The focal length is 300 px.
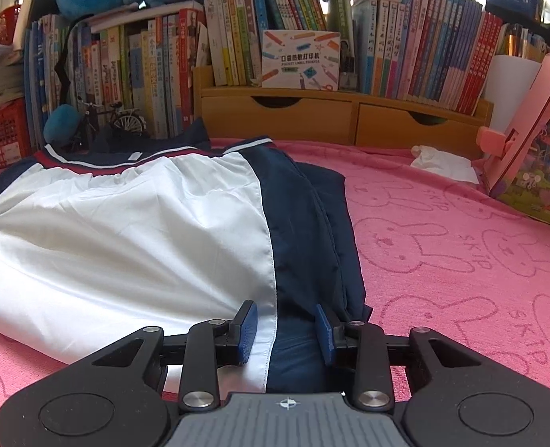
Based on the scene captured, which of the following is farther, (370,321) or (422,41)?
(422,41)

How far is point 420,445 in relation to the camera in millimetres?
38

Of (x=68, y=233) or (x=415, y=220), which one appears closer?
(x=68, y=233)

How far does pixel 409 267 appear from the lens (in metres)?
0.208

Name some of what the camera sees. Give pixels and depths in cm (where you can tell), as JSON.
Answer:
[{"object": "navy sleeve", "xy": [305, 221]}, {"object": "pink bunny-print blanket", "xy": [460, 266], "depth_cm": 20.9}, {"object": "pink toy box", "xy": [548, 158]}, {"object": "white tissue", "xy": [445, 161], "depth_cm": 36.3}]

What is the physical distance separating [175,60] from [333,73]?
0.253 metres

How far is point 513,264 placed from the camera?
0.209m

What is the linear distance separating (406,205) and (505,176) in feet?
0.521

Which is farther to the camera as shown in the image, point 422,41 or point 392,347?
point 422,41

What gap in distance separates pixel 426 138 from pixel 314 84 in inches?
7.57

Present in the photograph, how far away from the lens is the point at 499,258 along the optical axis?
0.713 feet

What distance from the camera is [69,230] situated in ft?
0.484

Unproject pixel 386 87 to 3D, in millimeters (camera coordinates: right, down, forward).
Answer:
(171, -215, 411)

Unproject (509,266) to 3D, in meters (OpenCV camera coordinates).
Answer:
(0.210, 0.035, 0.206)

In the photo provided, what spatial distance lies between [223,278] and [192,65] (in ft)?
1.297

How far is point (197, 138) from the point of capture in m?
0.362

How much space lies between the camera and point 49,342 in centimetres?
11.2

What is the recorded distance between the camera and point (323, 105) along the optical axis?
416 millimetres
